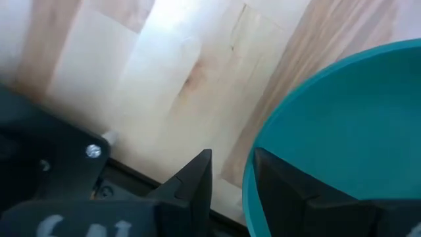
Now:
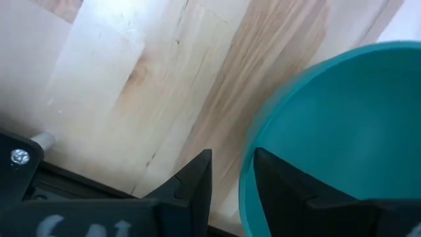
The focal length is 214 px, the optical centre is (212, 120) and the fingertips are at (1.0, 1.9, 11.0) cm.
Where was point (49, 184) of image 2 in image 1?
[114, 176]
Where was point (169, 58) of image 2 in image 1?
[223, 63]
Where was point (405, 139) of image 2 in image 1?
out of view
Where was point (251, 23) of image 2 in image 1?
[307, 28]
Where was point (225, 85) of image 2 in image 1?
[277, 89]
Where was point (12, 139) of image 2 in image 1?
[87, 135]
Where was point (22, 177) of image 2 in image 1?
[93, 169]
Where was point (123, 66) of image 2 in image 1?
[180, 72]
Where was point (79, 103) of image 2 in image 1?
[141, 105]
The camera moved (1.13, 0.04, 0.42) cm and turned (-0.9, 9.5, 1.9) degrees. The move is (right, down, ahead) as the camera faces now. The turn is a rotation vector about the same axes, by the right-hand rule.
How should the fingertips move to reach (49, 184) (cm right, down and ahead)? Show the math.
In image 1: (114, 176)
Lens distortion: small
With the camera's turn undone = (114, 176) rotated by (0.9, -9.5, -1.9) degrees = (70, 182)
Shift in x = 70 - 49 = 21 px
Pixels from centre = 70 - 212 = -142 px
Depth = (focal length * move right - pixels from centre * move ahead) / shift = (214 * 1.13 - (-142) * 0.42) / 21 = (241.82 - (-59.64)) / 21 = 301.46 / 21 = 14.4 cm
Right of the camera ~ -11.2 cm
Down from the camera ~ 4.3 cm
Offset = (right, down, depth) - fingertips = (-11.2, 4.3, 14.4) - (1.0, 1.9, 11.0) = (-12.2, 2.4, 3.4) cm
Between the fingers? no
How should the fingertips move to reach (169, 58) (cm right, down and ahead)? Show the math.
In image 1: (223, 63)
Lens distortion: small
With the camera's turn undone = (223, 63) rotated by (0.9, -9.5, -1.9) degrees = (185, 59)
Shift in x = 185 - 169 = 16 px
Pixels from centre = 185 - 212 = -27 px
Depth = (focal length * move right - pixels from centre * move ahead) / shift = (214 * 1.13 - (-27) * 0.42) / 16 = (241.82 - (-11.34)) / 16 = 253.16 / 16 = 15.8 cm
Right of the camera = (x - centre x) * depth / focal length = (169 - 212) * 15.8 / 214 = -3.2 cm
Down from the camera = (y - centre y) * depth / focal length = (58 - 120) * 15.8 / 214 = -4.6 cm
Offset = (right, down, depth) - fingertips = (-3.2, -4.6, 15.8) - (1.0, 1.9, 11.0) = (-4.2, -6.5, 4.8) cm
Between the fingers? no
